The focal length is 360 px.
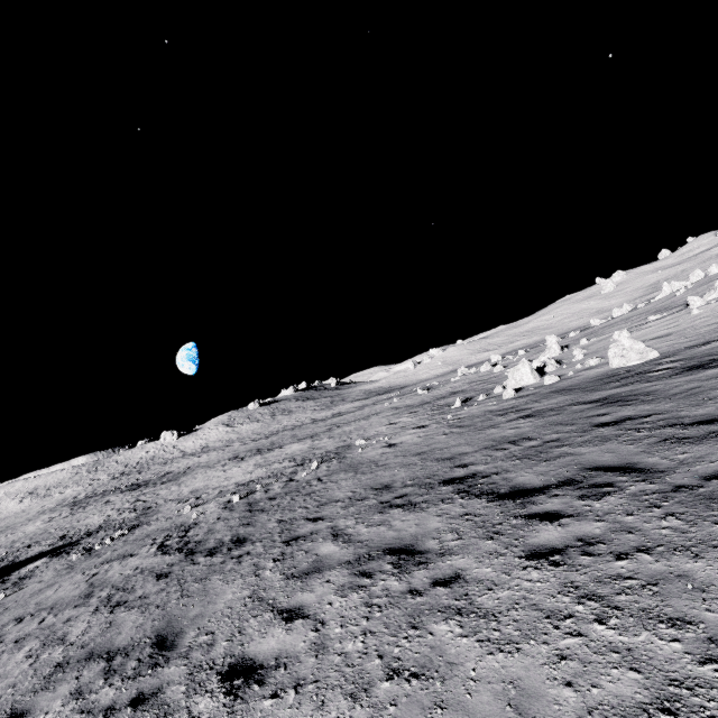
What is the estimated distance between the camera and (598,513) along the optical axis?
17.0ft

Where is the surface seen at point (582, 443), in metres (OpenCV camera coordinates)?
(5.11, 1.93, 8.20)

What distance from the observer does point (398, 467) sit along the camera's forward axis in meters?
11.9

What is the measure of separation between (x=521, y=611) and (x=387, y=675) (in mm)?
1530

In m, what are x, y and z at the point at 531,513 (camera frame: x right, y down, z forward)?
(2.80, 2.51, 5.84)

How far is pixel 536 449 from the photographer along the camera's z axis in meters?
8.91

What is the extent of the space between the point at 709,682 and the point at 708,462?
4192 millimetres

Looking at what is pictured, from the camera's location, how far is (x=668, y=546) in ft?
13.2

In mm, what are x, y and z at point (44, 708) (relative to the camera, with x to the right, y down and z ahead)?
(-4462, 4955, 5090)

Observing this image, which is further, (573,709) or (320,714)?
(320,714)

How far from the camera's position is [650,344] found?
1808cm

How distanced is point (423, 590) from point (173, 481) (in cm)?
3634

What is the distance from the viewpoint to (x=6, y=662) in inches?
283

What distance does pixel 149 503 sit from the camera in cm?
2661

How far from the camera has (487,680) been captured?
3.16 meters

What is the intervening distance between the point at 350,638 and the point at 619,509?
4051mm

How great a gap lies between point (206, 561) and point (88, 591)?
425 centimetres

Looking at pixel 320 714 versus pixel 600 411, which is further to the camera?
pixel 600 411

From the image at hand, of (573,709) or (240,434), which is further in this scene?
(240,434)

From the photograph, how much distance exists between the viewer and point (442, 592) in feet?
15.0

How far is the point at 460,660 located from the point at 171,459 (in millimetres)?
69809

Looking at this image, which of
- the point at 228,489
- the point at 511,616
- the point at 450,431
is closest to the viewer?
the point at 511,616

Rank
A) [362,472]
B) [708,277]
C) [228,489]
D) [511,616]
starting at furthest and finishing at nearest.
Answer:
[708,277] → [228,489] → [362,472] → [511,616]
